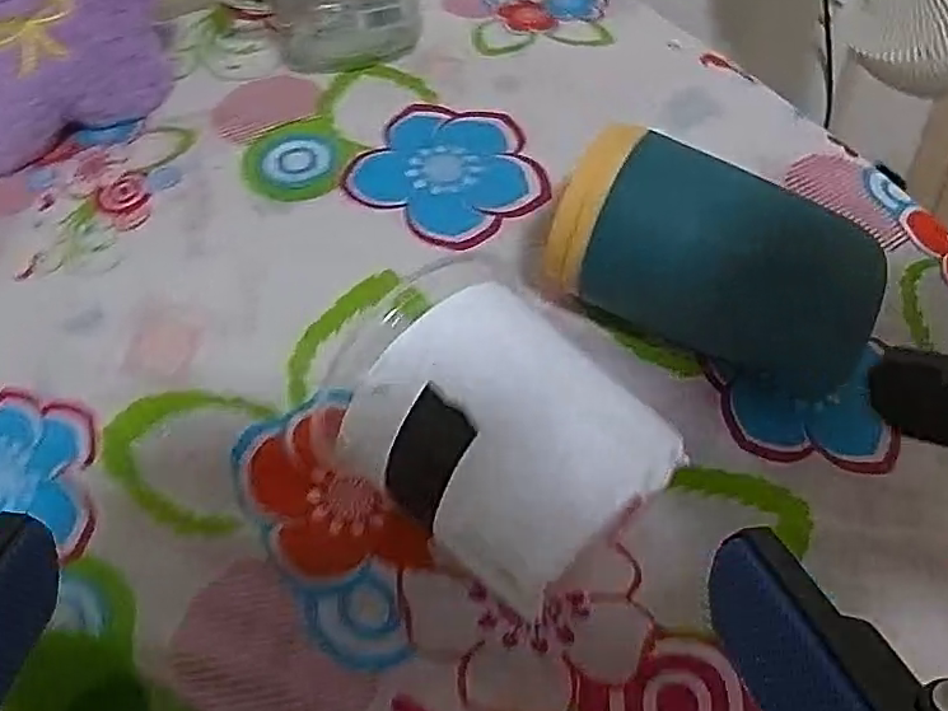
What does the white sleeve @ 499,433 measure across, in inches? 2.8 in
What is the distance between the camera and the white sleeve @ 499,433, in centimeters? 17.8 cm
